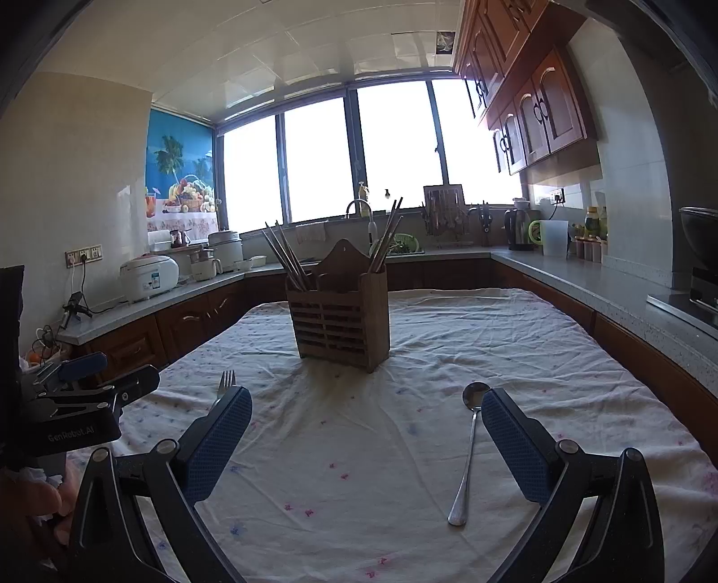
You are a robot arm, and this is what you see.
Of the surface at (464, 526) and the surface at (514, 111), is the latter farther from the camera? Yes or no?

yes

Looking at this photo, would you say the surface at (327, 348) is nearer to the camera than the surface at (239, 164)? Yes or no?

yes

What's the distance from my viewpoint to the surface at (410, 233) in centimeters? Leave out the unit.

189.6

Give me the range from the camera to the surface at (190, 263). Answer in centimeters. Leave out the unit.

170.3

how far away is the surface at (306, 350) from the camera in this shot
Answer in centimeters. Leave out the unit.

45.5

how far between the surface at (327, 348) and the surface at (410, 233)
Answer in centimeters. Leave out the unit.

163.0

